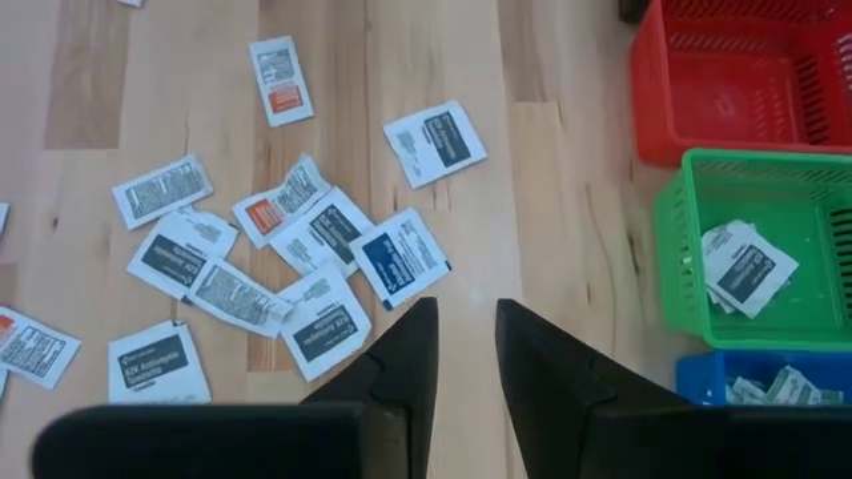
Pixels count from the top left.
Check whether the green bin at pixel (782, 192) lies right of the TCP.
Yes
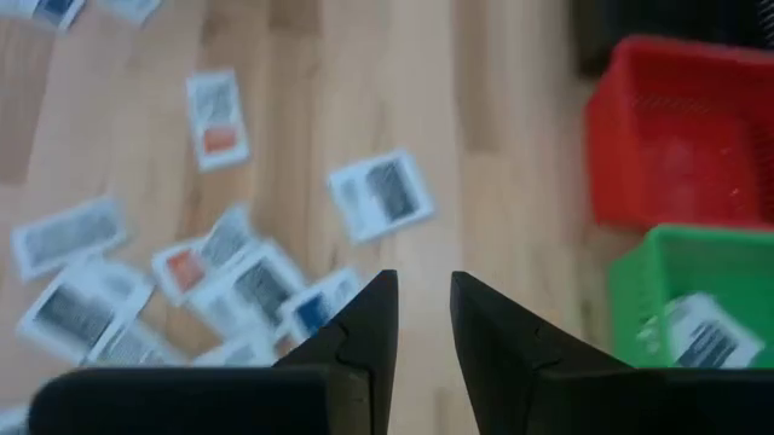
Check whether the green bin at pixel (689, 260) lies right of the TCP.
Yes
